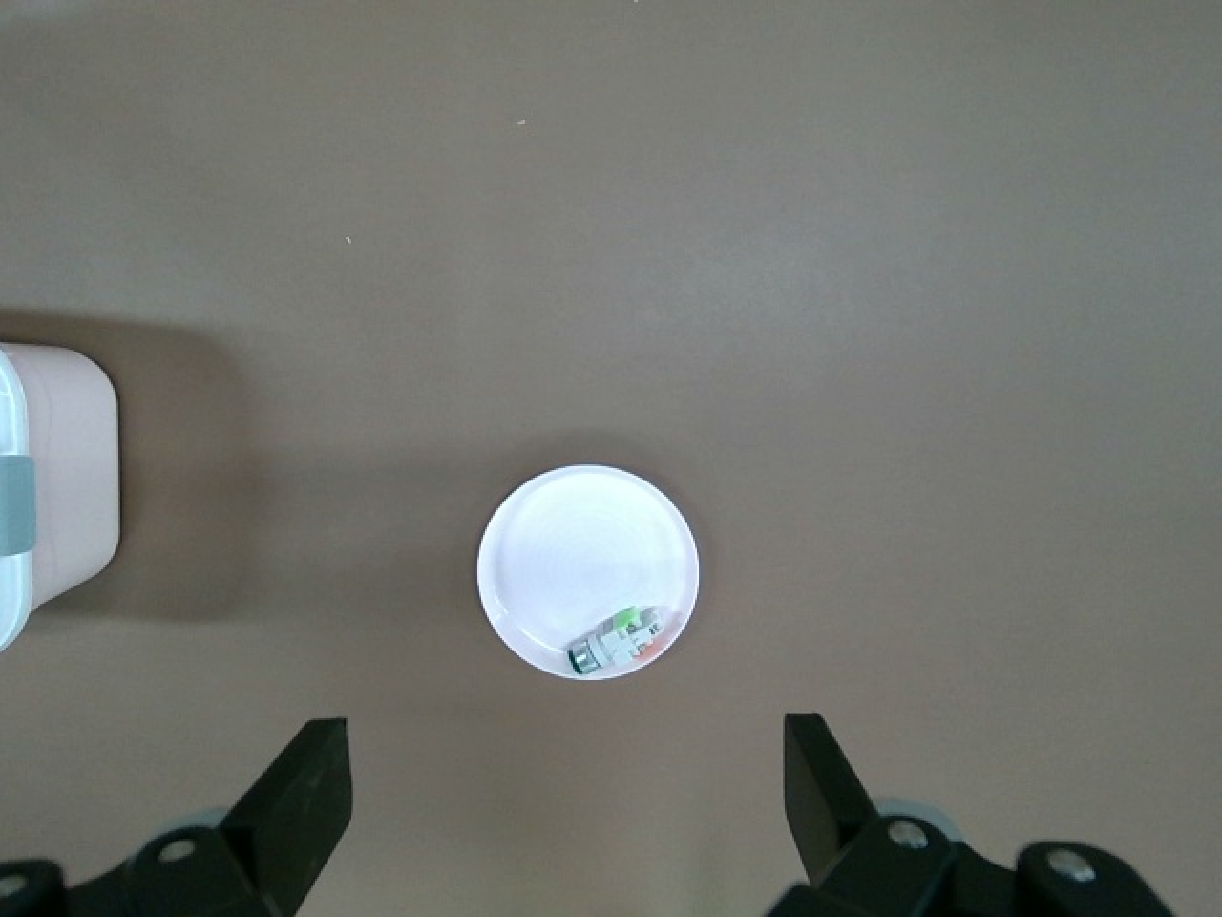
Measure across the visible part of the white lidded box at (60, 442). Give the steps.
Real size: about 18.5 cm
Edges: (60, 348), (60, 593)
Size in the image = 593 - 348 = 245 px
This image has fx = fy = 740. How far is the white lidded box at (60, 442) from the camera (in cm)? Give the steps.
Distance = focal length * real size / size in the image = 740 * 18.5 / 245 = 55.9 cm
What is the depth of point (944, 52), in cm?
56.9
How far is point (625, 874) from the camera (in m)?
0.672
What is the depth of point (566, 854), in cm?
67.0
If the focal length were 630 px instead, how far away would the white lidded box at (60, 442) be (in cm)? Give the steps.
Distance = focal length * real size / size in the image = 630 * 18.5 / 245 = 47.6 cm
